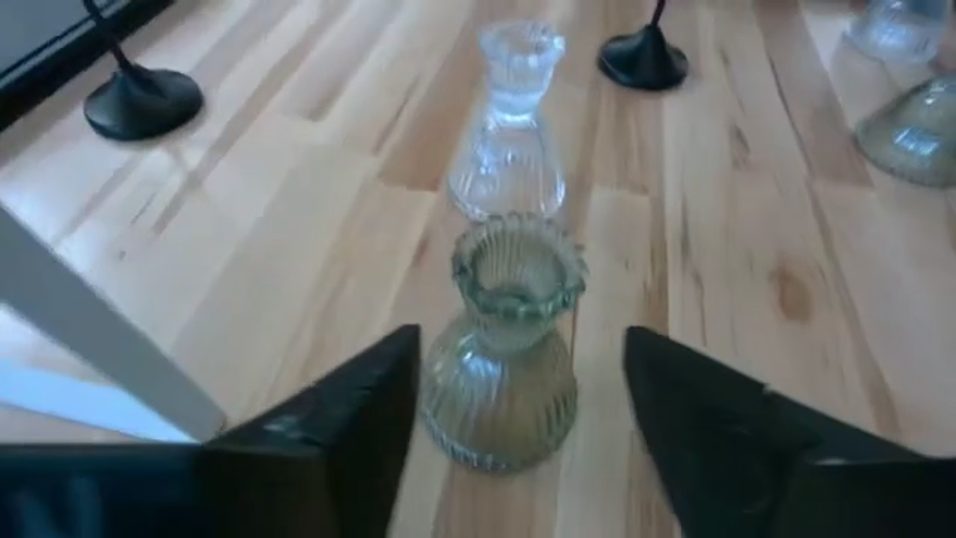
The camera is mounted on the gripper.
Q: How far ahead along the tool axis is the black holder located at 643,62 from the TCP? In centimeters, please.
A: 30 centimeters
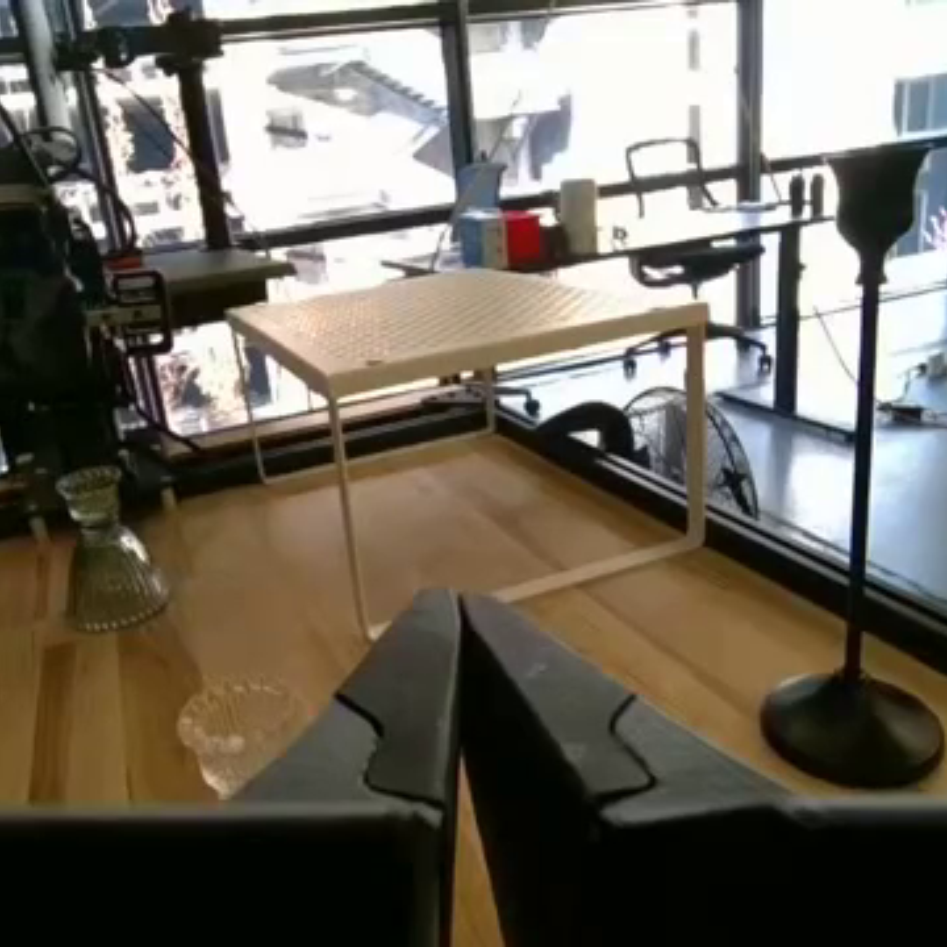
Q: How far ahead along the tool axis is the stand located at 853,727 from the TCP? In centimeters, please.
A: 19 centimeters
